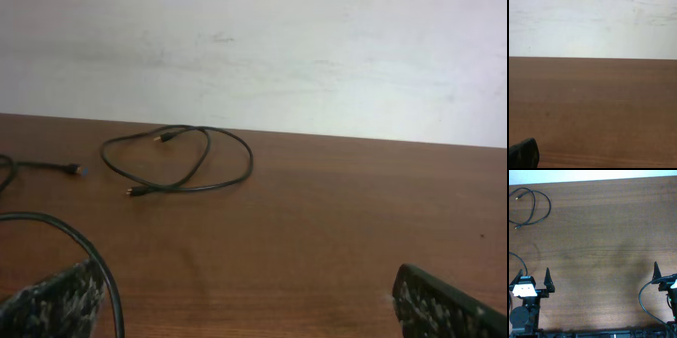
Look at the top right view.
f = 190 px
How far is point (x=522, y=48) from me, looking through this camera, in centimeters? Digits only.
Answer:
68.0
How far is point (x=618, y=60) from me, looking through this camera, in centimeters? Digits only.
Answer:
61.2
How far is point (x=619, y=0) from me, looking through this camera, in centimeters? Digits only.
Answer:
53.2
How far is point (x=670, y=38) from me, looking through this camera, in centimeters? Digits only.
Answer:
54.8
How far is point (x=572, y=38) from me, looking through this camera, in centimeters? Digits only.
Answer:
62.2
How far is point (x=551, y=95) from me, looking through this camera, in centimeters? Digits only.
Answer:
46.4
